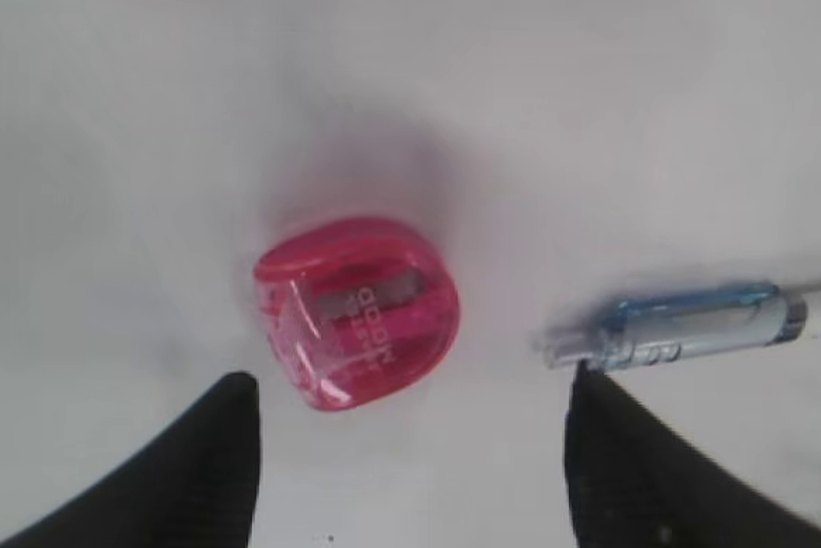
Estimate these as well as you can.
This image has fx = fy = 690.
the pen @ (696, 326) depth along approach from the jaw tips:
1.7 in
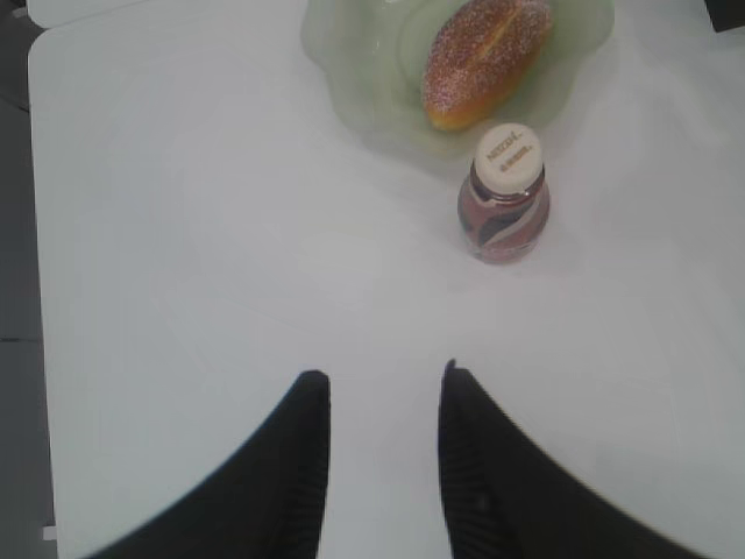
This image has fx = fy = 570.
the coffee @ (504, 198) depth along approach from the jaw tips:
7.1 in
